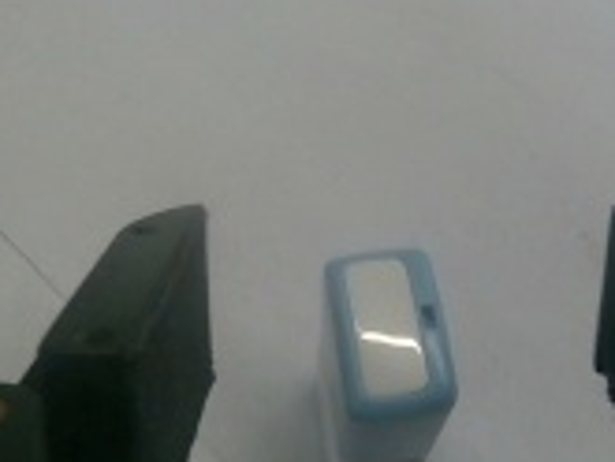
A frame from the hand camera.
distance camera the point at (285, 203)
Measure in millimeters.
180 millimeters
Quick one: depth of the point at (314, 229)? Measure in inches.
7.0 inches
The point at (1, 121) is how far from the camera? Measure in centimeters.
19.1 centimeters
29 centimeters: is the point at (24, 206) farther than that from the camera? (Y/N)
N
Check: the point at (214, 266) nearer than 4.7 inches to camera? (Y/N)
N
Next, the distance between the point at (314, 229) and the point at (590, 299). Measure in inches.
2.4 inches
